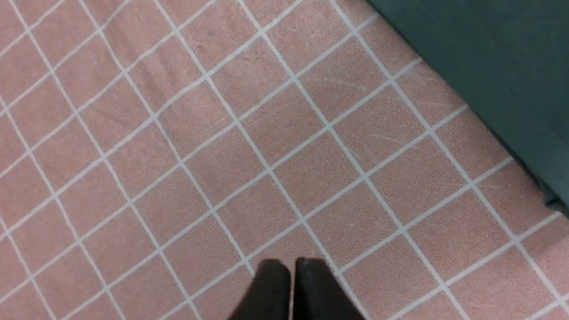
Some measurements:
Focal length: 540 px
Of the point at (5, 220) and the point at (566, 280), the one sitting further away is the point at (5, 220).
Along the camera's viewing axis, the point at (559, 225) is 306 mm out.
Measured point to point, the point at (540, 56) and the point at (566, 280) are 125 mm apart.
The depth of the point at (380, 231) is 332 mm.
The direct distance between the point at (451, 74) and the point at (380, 231) works out to 103 mm.
The distance between the lens and the point at (451, 74) is 323 mm.
Of the point at (540, 56) and the point at (5, 25), the camera is farther from the point at (5, 25).
The point at (5, 220) lies at a distance from the point at (559, 225) of about 377 mm.
